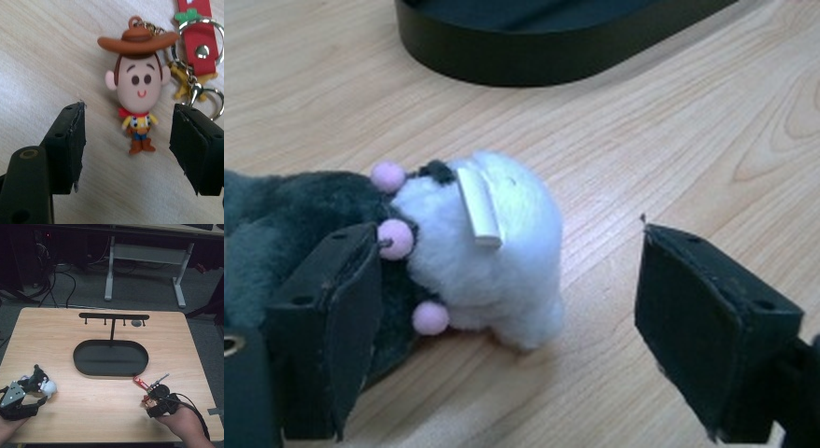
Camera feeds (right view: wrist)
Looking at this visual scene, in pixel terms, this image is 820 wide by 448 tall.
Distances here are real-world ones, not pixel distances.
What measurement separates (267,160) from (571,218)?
14.2cm

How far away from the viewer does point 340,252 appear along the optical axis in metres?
0.083

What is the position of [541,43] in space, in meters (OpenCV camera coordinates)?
(0.009, -0.090, 0.234)

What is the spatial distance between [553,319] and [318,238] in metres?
0.071

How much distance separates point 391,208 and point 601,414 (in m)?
0.087

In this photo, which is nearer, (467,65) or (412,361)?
(412,361)

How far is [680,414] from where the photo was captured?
14.2 cm

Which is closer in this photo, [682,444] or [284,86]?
[682,444]

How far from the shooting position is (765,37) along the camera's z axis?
294 millimetres

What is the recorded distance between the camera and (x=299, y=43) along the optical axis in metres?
0.274

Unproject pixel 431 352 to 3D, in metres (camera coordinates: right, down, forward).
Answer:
(-0.030, 0.042, 0.149)

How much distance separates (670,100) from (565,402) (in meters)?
0.169

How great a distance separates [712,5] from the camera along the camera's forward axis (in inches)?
11.94

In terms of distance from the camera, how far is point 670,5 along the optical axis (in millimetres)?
270

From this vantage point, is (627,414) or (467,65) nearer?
(627,414)

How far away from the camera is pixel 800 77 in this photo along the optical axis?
10.45 inches

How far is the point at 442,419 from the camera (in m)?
0.136

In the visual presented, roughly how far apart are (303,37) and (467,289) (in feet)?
0.792

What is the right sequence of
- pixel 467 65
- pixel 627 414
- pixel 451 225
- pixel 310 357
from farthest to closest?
1. pixel 467 65
2. pixel 627 414
3. pixel 451 225
4. pixel 310 357

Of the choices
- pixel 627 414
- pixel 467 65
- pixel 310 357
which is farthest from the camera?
pixel 467 65

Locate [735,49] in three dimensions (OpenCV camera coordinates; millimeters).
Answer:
(122, -100, 283)

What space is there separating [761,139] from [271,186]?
212 millimetres

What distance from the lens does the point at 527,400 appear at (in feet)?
0.464
